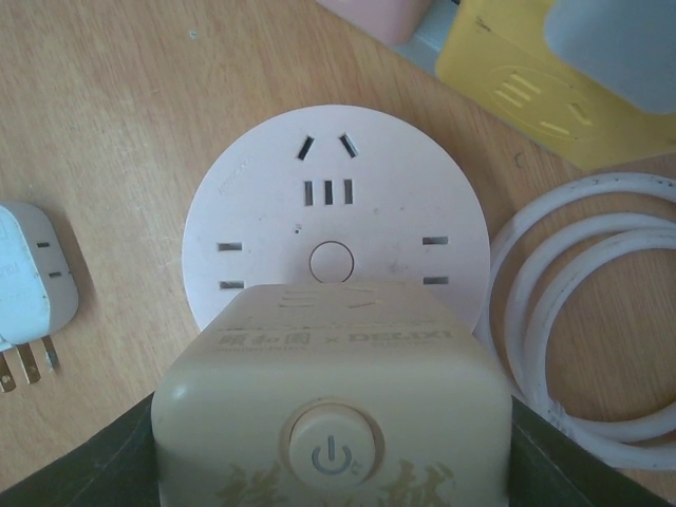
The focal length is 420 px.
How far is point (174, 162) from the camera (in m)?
0.16
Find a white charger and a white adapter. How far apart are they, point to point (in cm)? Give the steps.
White charger: pixel (38, 290), depth ≈ 15.7 cm
White adapter: pixel (327, 395), depth ≈ 5.9 cm
Difference across the image ≈ 11.2 cm
Depth difference = 15.7 - 5.9 = 9.8 cm
Total distance = √(difference across the image² + depth difference²) = √(11.2² + 9.8²) = 14.9 cm
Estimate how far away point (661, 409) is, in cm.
15.5
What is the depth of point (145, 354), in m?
0.17
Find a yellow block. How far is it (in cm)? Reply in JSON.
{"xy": [496, 58], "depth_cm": 10.1}
